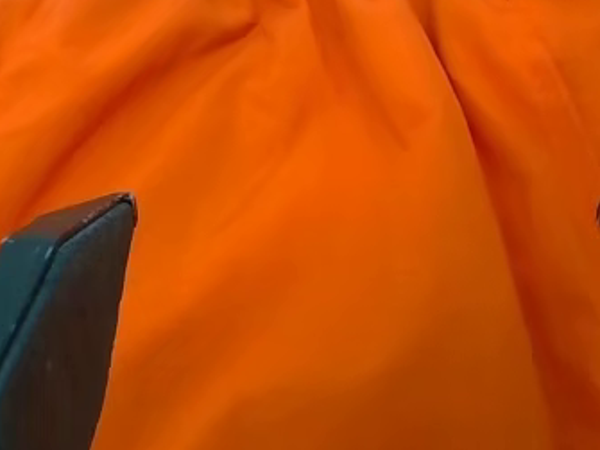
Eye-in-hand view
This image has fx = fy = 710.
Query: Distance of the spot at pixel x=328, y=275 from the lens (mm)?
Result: I'd estimate 167 mm.
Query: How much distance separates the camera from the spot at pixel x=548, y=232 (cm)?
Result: It's about 16.6 cm away.
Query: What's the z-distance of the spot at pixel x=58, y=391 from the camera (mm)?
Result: Looks like 75 mm.
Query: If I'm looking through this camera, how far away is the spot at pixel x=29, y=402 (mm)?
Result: Roughly 68 mm.
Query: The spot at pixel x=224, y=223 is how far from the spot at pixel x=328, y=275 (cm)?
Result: I get 3.0 cm.
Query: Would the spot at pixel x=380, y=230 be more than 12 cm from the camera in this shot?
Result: Yep
